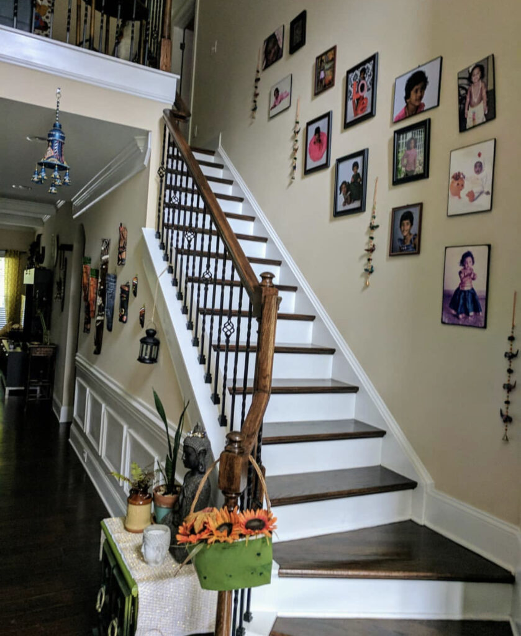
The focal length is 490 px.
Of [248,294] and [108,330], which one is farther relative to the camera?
[108,330]

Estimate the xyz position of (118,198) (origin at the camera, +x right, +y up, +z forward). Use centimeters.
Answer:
(-125, 105, 430)

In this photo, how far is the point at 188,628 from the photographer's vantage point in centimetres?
196

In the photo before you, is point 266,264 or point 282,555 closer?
point 282,555

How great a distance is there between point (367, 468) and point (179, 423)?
108 centimetres

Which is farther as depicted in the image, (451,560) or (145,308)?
(145,308)

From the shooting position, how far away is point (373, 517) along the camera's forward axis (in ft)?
7.93

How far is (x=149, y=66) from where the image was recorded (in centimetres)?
372

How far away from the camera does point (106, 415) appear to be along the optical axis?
423cm

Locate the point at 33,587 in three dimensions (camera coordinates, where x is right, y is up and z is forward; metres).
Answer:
(-1.23, -1.46, 2.66)

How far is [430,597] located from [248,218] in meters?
3.11

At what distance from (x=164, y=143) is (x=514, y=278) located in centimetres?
247

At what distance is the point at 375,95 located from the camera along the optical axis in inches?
120

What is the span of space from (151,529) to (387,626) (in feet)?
3.37

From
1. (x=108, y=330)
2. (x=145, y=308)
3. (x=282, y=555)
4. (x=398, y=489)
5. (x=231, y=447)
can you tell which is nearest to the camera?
(x=231, y=447)

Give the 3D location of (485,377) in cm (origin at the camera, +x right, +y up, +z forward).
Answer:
(103, -27, 225)

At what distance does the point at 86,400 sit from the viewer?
16.4 feet

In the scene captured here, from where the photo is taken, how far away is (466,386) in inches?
91.9

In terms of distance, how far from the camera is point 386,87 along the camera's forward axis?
2.95 m

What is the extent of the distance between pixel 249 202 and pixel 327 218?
1231 mm

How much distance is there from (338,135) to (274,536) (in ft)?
8.34

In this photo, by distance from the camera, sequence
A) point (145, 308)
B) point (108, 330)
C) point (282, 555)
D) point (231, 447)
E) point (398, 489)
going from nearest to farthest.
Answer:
point (231, 447)
point (282, 555)
point (398, 489)
point (145, 308)
point (108, 330)

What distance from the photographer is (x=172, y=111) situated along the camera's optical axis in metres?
3.38
